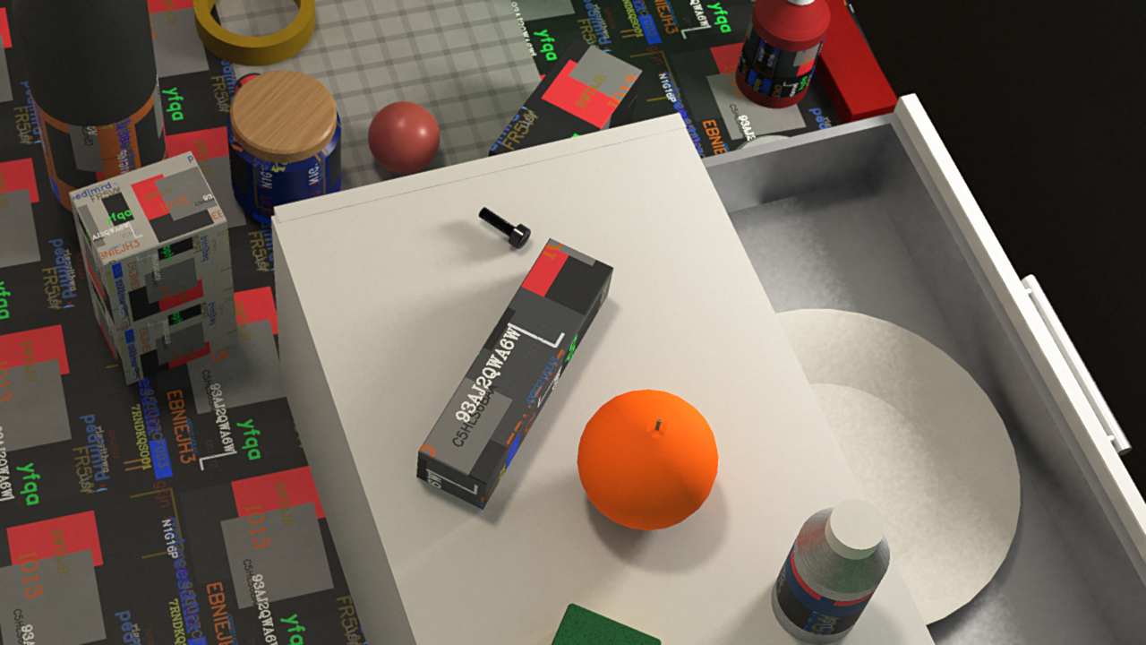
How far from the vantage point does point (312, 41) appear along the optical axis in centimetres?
154.3

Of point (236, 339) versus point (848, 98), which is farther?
point (848, 98)

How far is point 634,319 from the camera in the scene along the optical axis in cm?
118.4

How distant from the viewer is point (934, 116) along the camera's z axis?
1.81m

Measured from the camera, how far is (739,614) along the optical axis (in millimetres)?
1085

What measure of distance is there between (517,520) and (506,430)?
0.179 ft

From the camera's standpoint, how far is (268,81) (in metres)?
1.40

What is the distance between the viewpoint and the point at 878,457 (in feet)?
4.12

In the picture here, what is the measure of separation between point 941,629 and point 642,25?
623mm

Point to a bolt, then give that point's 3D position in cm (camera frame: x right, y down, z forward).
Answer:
[506, 227], at (-4.3, -6.1, 119.8)

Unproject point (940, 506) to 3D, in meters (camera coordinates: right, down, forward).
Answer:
(0.245, 0.123, 1.241)

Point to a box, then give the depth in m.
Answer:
(158, 265), 1.255 m

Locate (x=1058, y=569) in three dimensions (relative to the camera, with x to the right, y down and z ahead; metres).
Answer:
(0.321, 0.163, 1.231)

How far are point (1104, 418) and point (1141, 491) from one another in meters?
0.36

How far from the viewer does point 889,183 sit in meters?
1.35

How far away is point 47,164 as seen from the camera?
136.0cm

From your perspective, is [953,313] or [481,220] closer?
[481,220]

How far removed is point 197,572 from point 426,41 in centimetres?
50.6

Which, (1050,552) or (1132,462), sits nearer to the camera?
(1050,552)
